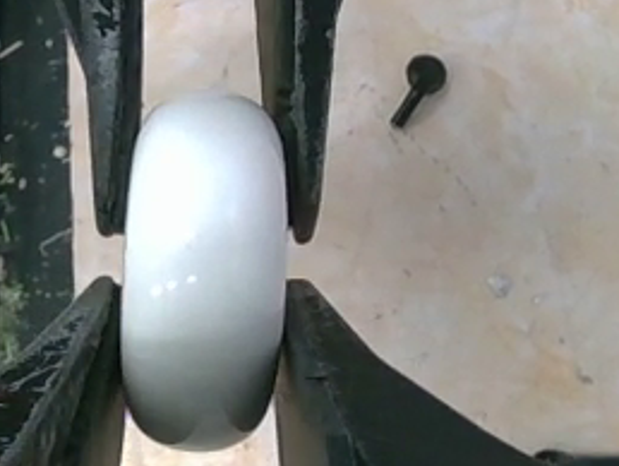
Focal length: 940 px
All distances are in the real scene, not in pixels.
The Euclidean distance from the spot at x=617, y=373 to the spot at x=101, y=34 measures 27.2 centimeters.
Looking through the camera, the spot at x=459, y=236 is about 36.5 centimeters away.
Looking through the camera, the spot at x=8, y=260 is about 38.6 centimeters away.
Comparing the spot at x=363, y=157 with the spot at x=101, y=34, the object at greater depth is the spot at x=363, y=157.
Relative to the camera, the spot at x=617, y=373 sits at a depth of 34.5 centimeters.
